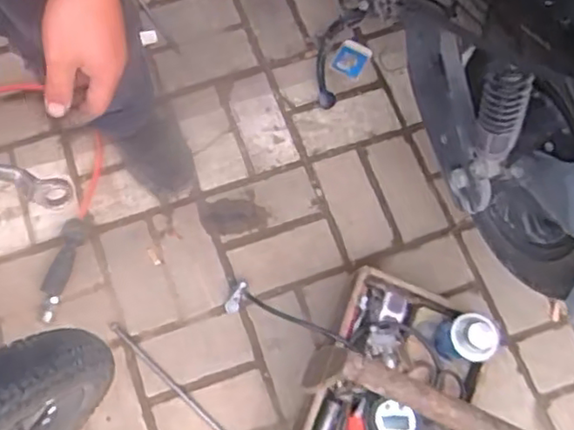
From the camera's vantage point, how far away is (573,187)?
792 millimetres

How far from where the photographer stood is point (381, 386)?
81.9cm

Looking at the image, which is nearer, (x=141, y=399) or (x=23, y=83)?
(x=141, y=399)

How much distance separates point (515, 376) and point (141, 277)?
0.633 meters

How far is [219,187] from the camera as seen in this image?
1.146m

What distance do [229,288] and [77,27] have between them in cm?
68.2

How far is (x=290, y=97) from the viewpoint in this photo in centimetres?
121.0

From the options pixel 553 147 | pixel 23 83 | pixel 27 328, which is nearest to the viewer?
pixel 553 147

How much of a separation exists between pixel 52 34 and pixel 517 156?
641 millimetres

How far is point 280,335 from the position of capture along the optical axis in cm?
107.1

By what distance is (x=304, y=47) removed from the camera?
1.239 metres

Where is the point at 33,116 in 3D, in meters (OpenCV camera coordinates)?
(-0.467, -0.182, 1.130)

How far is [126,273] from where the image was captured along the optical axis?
1.074m

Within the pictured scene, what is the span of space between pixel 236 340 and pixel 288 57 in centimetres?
54.0

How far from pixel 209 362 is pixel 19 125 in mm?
542

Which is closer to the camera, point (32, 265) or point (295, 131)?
point (32, 265)

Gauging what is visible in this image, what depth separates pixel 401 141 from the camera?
1.209 metres

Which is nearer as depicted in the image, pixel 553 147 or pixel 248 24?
pixel 553 147

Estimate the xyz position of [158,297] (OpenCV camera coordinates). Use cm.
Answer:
(-21.8, 13.6, 107.3)

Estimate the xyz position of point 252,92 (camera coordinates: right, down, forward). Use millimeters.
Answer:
(-71, -230, 1208)

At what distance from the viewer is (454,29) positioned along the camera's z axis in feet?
2.927

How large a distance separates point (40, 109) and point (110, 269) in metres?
0.333

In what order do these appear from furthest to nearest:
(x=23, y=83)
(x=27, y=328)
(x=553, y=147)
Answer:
1. (x=23, y=83)
2. (x=27, y=328)
3. (x=553, y=147)
